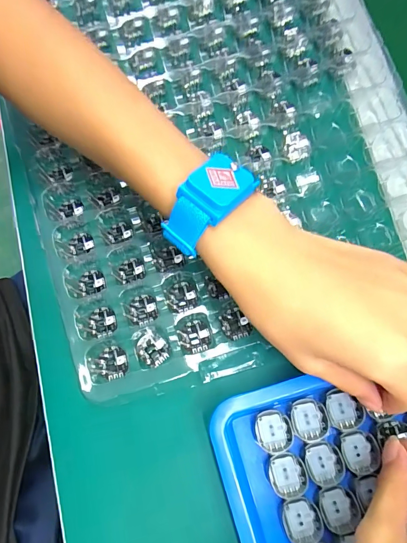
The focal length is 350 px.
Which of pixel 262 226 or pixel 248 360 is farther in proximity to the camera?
pixel 248 360

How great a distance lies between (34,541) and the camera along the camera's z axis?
284 millimetres

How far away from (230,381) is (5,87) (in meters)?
0.24

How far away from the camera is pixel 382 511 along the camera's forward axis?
18.0cm

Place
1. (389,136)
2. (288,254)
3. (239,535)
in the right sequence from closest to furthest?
(288,254) < (239,535) < (389,136)

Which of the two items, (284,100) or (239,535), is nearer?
(239,535)

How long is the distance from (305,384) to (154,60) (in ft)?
0.97

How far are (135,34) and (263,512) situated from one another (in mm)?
399

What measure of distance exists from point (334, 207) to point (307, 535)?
0.24 metres

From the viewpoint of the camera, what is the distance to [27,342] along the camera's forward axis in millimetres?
375

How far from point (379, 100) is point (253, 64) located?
10.8 centimetres

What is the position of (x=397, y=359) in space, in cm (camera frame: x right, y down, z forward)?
(9.0, 4.3, 16.5)

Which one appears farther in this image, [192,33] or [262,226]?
[192,33]

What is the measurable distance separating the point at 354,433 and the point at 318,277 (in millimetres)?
132

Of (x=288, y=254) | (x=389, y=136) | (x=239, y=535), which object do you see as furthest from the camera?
(x=389, y=136)

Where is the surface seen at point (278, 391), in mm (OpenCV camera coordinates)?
(50, 82, 231)

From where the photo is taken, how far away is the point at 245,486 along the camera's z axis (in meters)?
0.23

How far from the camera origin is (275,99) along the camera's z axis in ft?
1.06

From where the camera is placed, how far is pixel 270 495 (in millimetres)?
228

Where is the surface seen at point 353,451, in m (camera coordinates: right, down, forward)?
(0.103, 0.126, 0.235)

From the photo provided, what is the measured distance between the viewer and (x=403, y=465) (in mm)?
204

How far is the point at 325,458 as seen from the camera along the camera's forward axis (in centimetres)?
23.4

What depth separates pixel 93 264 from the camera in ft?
0.88
